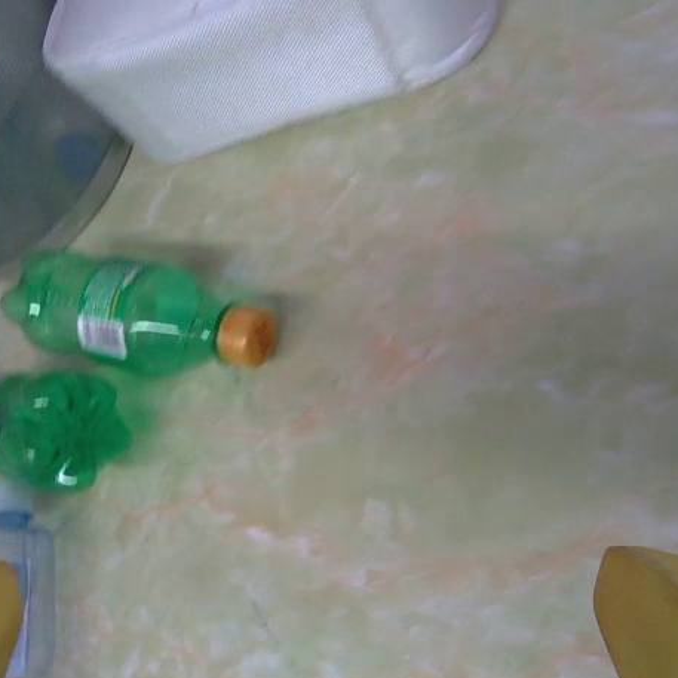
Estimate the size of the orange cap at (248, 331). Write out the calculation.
Actual size ≈ 2.9 cm
Edges: (240, 365), (254, 307)
Size in pixels = √((254 − 240)² + (365 − 307)²) = 60 px
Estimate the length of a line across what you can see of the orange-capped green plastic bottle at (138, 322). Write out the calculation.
Actual size ≈ 5.6 cm
Edges: (126, 369), (154, 263)
Size in pixels = √((154 − 126)² + (369 − 263)²) = 110 px
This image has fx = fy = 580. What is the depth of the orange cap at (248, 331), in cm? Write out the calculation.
Depth = focal length × actual size ÷ size in pixels = 580 × 2.9 ÷ 60 = 28.0 cm
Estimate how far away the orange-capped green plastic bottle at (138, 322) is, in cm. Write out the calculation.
Depth = focal length × actual size ÷ size in pixels = 580 × 5.6 ÷ 110 = 29.5 cm
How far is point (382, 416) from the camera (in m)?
0.26
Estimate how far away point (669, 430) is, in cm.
20.6
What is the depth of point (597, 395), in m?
0.22
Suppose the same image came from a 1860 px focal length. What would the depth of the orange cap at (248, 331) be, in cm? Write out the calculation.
Depth = focal length × actual size ÷ size in pixels = 1860 × 2.9 ÷ 60 = 89.9 cm
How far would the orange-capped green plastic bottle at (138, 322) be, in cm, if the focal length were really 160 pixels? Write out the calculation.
Depth = focal length × actual size ÷ size in pixels = 160 × 5.6 ÷ 110 = 8.1 cm
